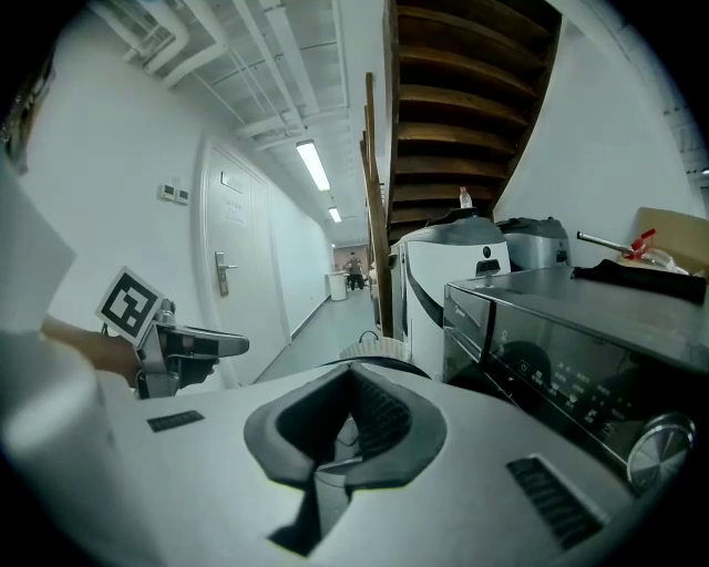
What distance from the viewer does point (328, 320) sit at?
273.3cm

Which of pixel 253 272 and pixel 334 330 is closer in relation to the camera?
pixel 253 272

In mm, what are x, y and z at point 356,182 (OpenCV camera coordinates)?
(82, -1898, 2944)

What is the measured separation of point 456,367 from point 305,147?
212.1 cm

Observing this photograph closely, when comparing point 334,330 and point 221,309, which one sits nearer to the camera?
point 221,309

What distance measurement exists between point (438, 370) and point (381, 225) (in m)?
1.40

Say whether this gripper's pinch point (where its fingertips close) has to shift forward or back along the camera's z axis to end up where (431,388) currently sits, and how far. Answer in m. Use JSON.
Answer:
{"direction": "back", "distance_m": 0.036}

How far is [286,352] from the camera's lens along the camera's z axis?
69.01 inches

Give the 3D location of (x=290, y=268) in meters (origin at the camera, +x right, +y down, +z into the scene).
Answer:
(-0.891, -0.181, 2.359)

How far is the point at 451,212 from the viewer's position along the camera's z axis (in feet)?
2.30

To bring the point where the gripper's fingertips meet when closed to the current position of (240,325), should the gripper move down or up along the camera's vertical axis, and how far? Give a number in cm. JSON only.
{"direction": "down", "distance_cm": 31.6}

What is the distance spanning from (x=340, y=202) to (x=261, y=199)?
8.055ft

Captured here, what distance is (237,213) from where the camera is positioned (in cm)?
129.4

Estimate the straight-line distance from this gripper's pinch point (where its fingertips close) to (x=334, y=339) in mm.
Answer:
2017

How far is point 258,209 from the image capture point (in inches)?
64.08

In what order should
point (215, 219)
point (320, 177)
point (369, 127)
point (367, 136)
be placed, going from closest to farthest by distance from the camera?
point (215, 219) → point (369, 127) → point (367, 136) → point (320, 177)

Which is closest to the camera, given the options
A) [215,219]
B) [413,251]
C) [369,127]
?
[413,251]

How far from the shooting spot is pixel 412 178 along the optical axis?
4.113 feet

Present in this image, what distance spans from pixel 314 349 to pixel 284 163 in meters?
2.62

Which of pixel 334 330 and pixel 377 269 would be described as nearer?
pixel 377 269

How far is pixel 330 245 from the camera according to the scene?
4.21m

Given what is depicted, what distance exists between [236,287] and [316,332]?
4.286ft

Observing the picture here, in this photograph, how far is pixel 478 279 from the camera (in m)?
0.39

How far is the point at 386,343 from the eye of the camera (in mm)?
1085

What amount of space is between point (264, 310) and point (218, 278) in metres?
0.64

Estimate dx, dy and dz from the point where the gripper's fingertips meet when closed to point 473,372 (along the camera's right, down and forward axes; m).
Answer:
(0.250, 0.131, 0.160)

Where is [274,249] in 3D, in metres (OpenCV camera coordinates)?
(-0.937, -0.377, 1.898)
